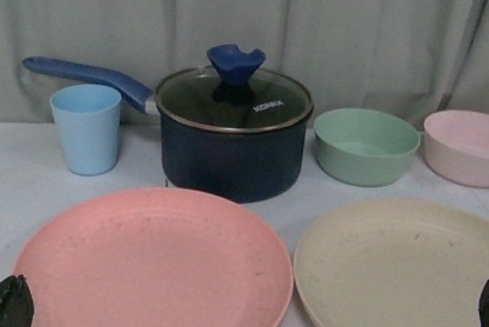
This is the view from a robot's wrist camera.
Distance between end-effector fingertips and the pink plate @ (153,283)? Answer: Approximately 371 millimetres.
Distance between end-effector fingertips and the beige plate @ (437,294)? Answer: Approximately 409 millimetres.
